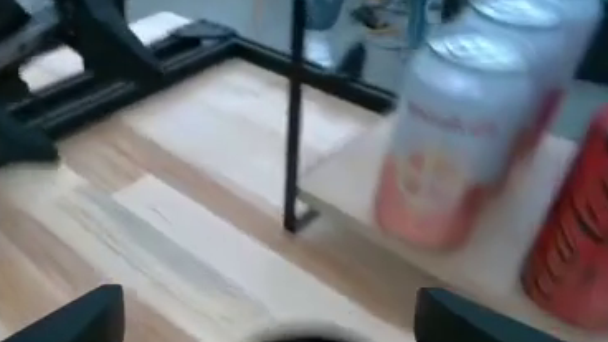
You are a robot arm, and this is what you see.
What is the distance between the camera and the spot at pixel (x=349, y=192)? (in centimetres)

roughly 38.6 cm

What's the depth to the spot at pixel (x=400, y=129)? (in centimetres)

roughly 31.5 cm

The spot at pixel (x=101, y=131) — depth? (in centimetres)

roughly 50.7 cm

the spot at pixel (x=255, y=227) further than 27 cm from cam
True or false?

true

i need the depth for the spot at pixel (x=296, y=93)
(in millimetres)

roughly 346 mm

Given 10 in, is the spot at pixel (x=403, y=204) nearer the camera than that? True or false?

false

